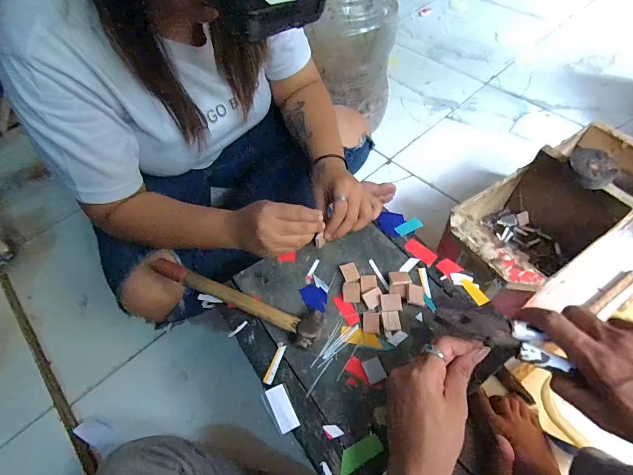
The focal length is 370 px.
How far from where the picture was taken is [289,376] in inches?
15.96

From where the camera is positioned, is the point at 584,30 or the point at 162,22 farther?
the point at 584,30

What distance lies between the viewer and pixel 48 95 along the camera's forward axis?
1.307 feet

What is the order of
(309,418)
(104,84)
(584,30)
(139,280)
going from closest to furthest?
(309,418) → (104,84) → (139,280) → (584,30)

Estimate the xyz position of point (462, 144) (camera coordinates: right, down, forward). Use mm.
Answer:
(349, -223, 887)

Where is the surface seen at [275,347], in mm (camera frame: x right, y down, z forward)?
(-48, 129, 426)

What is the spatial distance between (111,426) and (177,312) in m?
0.223

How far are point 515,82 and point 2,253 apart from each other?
124.8 cm

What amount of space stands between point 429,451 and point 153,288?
0.396m

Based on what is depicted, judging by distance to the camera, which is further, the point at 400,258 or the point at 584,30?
the point at 584,30

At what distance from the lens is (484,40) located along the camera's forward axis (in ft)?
3.634

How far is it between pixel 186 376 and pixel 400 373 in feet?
1.324

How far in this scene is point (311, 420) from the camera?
381 millimetres

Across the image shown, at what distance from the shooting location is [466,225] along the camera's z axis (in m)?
0.544

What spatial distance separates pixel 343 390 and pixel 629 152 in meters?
0.628

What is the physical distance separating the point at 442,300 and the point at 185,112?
16.80 inches

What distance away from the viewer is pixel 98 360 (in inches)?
25.43

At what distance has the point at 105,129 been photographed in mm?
456

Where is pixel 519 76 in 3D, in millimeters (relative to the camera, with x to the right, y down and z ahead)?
(544, -433, 995)

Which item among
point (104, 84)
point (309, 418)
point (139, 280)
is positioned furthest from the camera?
point (139, 280)

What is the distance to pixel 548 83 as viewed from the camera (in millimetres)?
975

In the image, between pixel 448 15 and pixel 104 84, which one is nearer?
pixel 104 84

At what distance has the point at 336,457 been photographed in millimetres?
359
